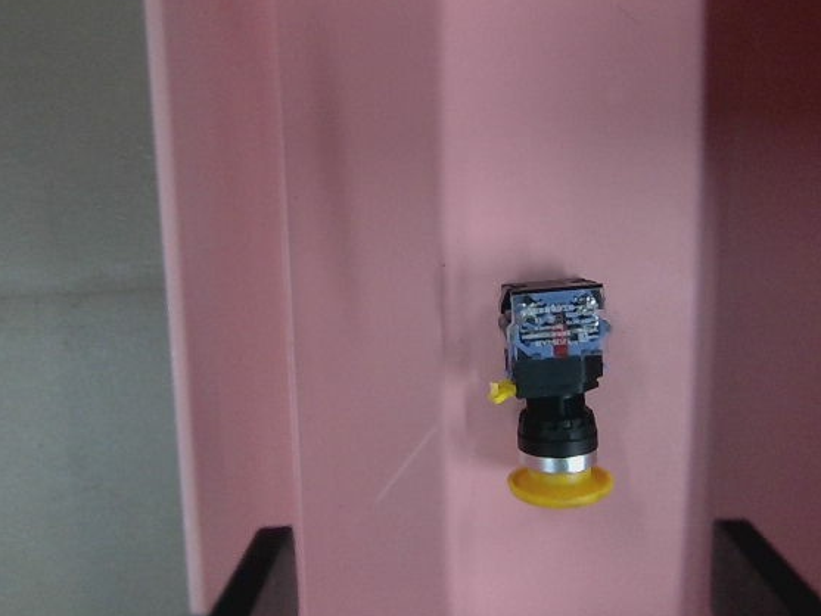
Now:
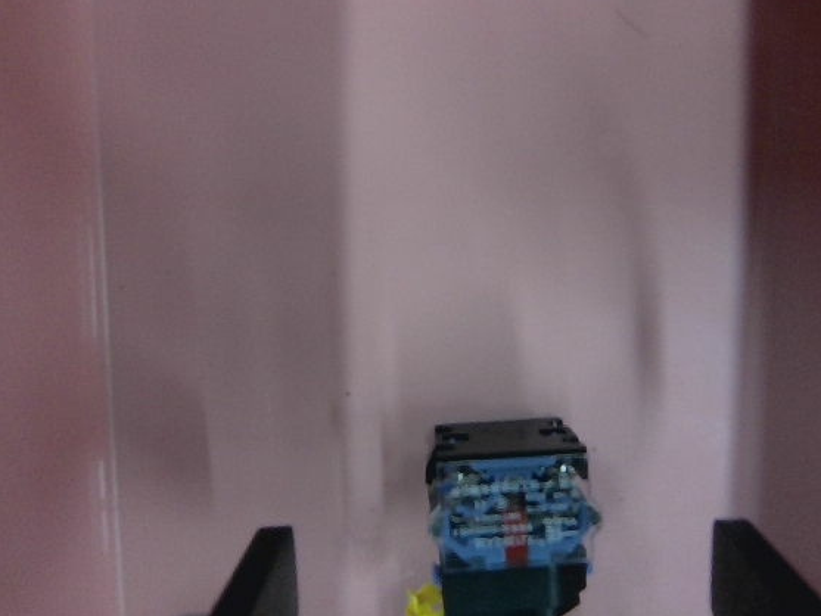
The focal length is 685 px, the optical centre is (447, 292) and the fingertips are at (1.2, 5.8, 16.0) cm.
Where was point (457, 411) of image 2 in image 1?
[515, 278]
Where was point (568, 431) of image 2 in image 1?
[589, 280]
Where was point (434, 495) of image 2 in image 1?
[508, 318]
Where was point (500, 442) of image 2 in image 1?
[548, 286]
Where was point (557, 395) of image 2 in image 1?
[580, 266]
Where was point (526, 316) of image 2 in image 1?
[560, 212]
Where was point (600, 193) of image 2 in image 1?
[607, 129]
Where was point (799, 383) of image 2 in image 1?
[742, 253]
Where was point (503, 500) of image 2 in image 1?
[552, 317]
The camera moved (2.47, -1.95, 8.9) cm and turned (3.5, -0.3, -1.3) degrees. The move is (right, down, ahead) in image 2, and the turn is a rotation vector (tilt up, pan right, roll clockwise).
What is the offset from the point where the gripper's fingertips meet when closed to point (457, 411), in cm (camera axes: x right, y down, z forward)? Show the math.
In image 1: (515, 278)
Lens distortion: small
Corrected for the turn = (515, 278) rotated by (-3.5, 0.3, 1.3) degrees = (518, 321)
Parallax in y = 321 - 411 = -90 px
Pixels from centre = 321 - 292 = 29 px
Depth = (focal length * move down - pixels from centre * move ahead) / parallax = (685 * (-1.95) - 29 * 8.9) / (-90) = (-1335.75 - 258.1) / (-90) = -1593.85 / (-90) = 17.7 cm
Right of the camera = (x - centre x) * depth / focal length = (457 - 447) * 17.7 / 685 = 0.3 cm
Down from the camera = (y - centre y) * depth / focal length = (411 - 292) * 17.7 / 685 = 3.1 cm
From the fingertips = (right, down, depth) - fingertips = (0.3, 3.1, 17.7) - (1.2, 5.8, 16.0) = (-0.9, -2.7, 1.7) cm
Would the fingertips close on that exact spot? no
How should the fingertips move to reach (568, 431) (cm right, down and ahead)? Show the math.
In image 1: (589, 280)
Lens distortion: small
Corrected for the turn = (589, 280) rotated by (-3.5, 0.3, 1.3) degrees = (593, 325)
Parallax in y = 325 - 431 = -106 px
Pixels from centre = 325 - 292 = 33 px
Depth = (focal length * move down - pixels from centre * move ahead) / parallax = (685 * (-1.95) - 33 * 8.9) / (-106) = (-1335.75 - 293.7) / (-106) = -1629.45 / (-106) = 15.4 cm
Right of the camera = (x - centre x) * depth / focal length = (568 - 447) * 15.4 / 685 = 2.7 cm
Down from the camera = (y - centre y) * depth / focal length = (431 - 292) * 15.4 / 685 = 3.1 cm
From the fingertips = (right, down, depth) - fingertips = (2.7, 3.1, 15.4) - (1.2, 5.8, 16.0) = (1.5, -2.7, -0.6) cm
Would the fingertips close on that exact spot? no
